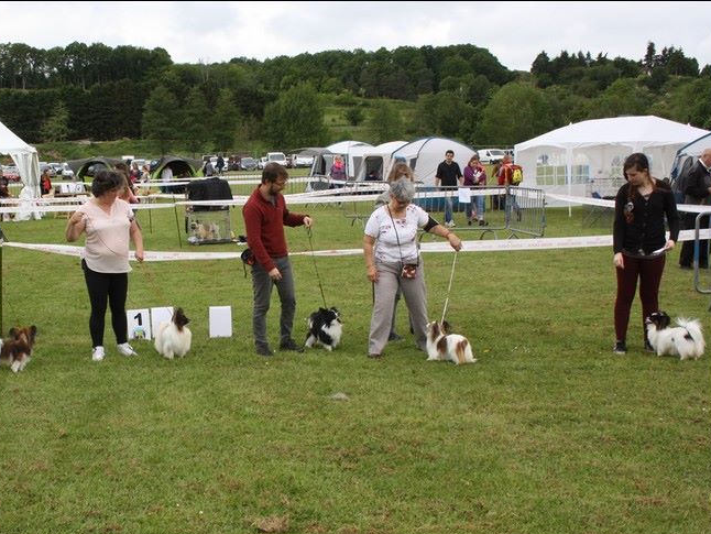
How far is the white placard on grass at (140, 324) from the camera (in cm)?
772.3
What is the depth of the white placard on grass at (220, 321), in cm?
777.7
